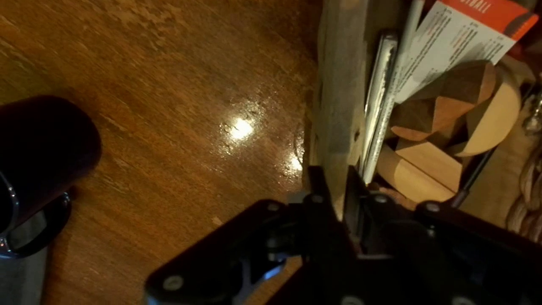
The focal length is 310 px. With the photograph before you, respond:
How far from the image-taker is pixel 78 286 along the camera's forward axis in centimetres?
35.7

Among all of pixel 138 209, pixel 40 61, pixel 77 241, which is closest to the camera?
pixel 40 61

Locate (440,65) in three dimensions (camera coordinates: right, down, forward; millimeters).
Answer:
(119, -63, 221)

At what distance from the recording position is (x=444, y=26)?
210 millimetres

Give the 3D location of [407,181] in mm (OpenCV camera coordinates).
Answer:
(106, 22, 246)

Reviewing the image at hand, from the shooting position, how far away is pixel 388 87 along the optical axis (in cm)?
22.8

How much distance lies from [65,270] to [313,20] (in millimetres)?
367

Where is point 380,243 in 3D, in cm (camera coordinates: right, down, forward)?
(3.7, 3.1, 10.6)

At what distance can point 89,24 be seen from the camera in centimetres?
24.3

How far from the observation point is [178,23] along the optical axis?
23.9 centimetres

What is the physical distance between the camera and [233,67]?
0.250 metres

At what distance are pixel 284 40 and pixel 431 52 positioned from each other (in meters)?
0.105

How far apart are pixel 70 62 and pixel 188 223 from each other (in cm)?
17.6

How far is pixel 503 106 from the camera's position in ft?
0.725

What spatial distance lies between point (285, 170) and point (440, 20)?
16.4 cm

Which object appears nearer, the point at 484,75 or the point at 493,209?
the point at 484,75

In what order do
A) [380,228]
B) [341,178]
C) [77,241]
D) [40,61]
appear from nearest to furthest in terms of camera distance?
[380,228] < [341,178] < [40,61] < [77,241]

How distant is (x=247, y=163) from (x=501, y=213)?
0.223m

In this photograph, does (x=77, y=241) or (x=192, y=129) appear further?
(x=77, y=241)

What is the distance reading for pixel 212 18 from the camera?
236 millimetres

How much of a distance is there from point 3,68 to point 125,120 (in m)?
0.107

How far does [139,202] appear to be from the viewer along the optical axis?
0.306m

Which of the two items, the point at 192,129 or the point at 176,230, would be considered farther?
the point at 176,230
